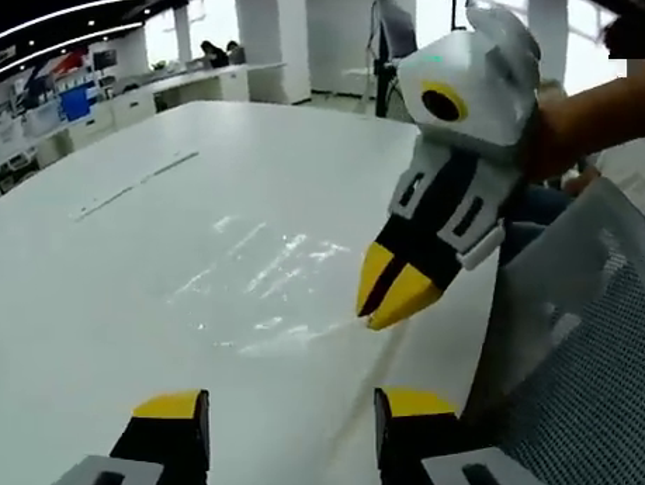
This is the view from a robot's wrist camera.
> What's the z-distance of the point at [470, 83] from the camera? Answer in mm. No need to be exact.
about 111 millimetres
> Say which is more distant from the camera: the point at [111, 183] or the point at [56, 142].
the point at [56, 142]
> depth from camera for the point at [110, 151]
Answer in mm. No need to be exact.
about 687 millimetres
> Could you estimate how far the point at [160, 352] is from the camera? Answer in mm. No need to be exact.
about 215 millimetres
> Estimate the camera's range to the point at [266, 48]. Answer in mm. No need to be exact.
about 3891 millimetres
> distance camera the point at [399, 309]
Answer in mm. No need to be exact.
about 168 millimetres
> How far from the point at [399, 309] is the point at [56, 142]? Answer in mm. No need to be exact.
about 2978 millimetres
